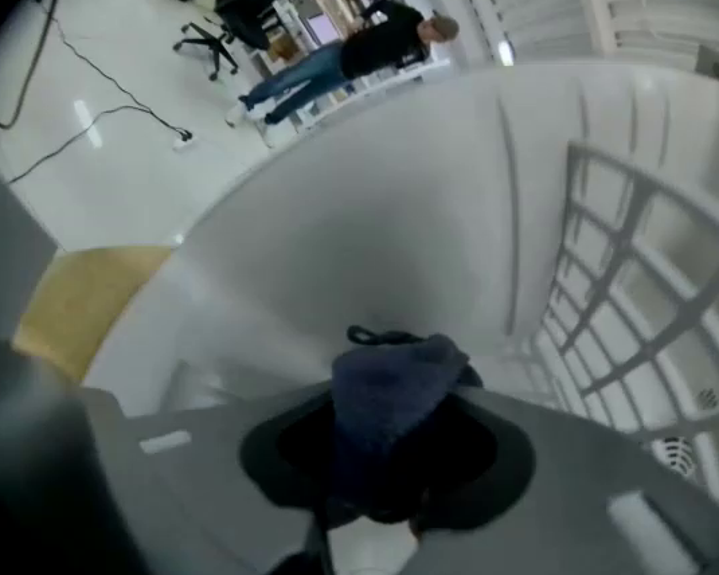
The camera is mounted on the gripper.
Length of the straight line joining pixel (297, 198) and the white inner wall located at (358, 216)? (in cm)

2.7

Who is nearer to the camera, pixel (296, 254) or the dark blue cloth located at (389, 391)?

dark blue cloth located at (389, 391)

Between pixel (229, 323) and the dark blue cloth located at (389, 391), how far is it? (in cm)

9.5

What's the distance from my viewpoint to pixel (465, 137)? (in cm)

6.2

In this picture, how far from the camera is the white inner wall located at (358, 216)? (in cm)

8.5

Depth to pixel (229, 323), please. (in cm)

10.8

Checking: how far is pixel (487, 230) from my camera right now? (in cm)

8.8

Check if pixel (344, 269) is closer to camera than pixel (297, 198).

no

